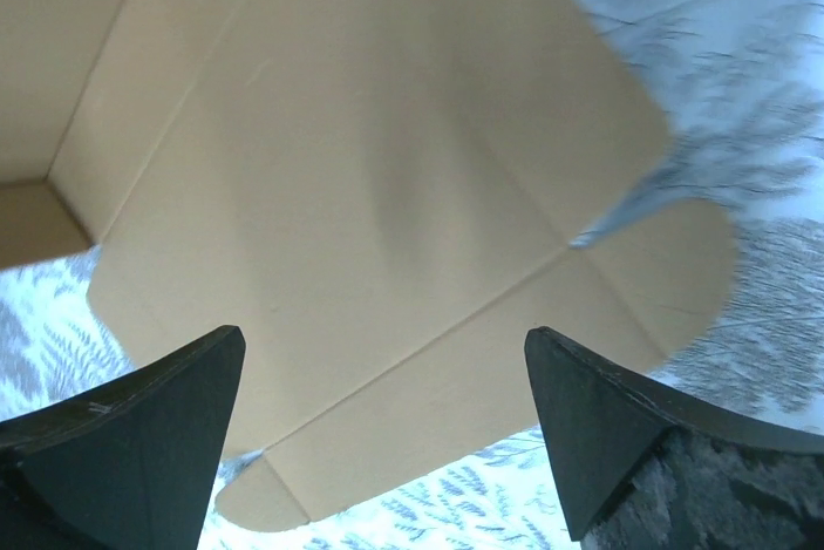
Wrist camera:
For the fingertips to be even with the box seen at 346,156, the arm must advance 118 millimeters.
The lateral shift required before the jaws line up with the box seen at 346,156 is 19 millimeters left.
